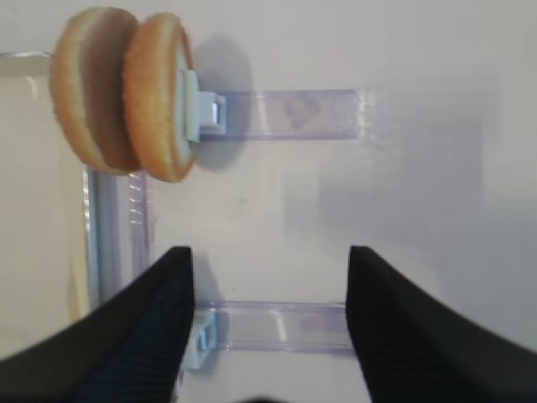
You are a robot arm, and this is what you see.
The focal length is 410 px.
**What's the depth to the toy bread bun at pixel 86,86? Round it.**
approximately 20cm

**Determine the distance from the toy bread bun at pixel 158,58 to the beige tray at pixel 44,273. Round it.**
approximately 20cm

